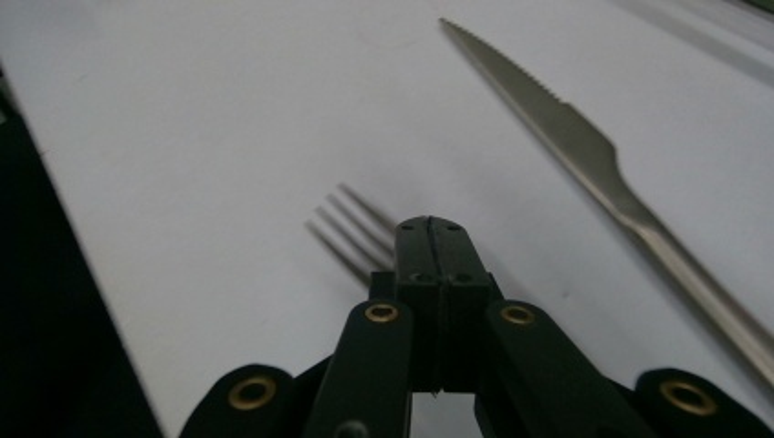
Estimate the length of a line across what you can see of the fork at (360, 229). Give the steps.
True span ≈ 2.3 cm
Edge pixels: (334, 257), (380, 210)
Span in the image = √((380 − 334)² + (257 − 210)²) = 66 px
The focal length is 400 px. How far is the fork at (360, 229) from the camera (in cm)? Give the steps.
Distance from the camera = focal length × true span / span in the image = 400 × 2.3 / 66 = 13.9 cm
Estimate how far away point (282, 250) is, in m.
0.143
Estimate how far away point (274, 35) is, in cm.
19.7
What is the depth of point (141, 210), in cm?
15.9
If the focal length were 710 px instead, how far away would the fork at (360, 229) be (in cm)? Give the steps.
Distance from the camera = focal length × true span / span in the image = 710 × 2.3 / 66 = 24.7 cm
